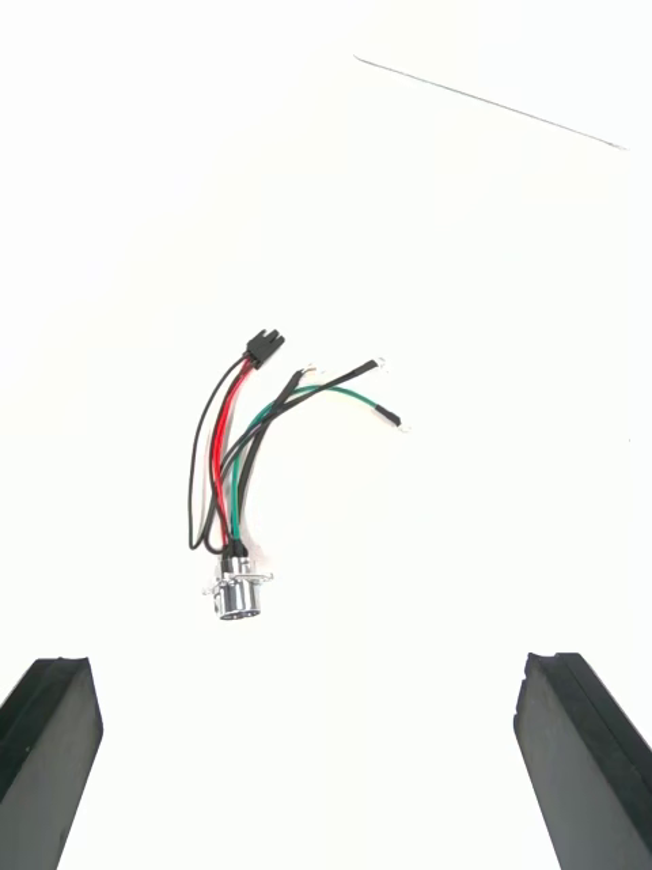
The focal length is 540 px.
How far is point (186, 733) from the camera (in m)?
0.294
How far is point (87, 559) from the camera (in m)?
0.302
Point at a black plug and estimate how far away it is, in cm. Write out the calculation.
Location: (264, 345)
Opposite edges: (250, 358), (278, 330)
Size in pixels = √((278 - 250)² + (358 - 330)²) = 40 px
True size ≈ 2.6 cm
Distance = focal length × true size / size in pixels = 540 × 2.6 / 40 = 35.1 cm
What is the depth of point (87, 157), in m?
0.344
